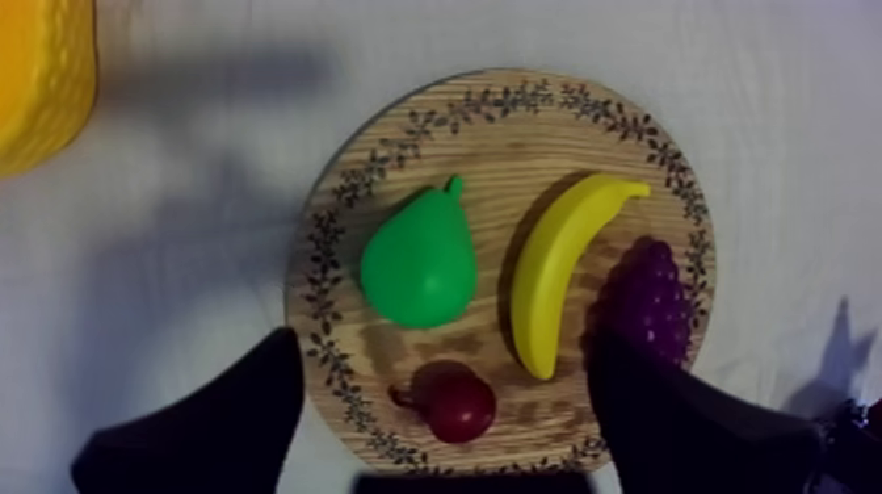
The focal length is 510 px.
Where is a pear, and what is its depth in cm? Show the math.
Pixel: (418, 258)
Opposite edges: (406, 206), (429, 328)
Size in pixels = sqrt((429 - 406)^2 + (328 - 206)^2) = 124 px
Physical size: about 7.5 cm
Depth = focal length * physical size / size in pixels = 510 * 7.5 / 124 = 30.8 cm
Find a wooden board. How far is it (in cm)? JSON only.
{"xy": [521, 129], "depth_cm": 34.5}
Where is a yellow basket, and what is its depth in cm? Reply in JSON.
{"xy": [47, 26], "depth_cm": 17.6}
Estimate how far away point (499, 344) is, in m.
0.373
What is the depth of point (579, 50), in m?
0.348
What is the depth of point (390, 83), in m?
0.329
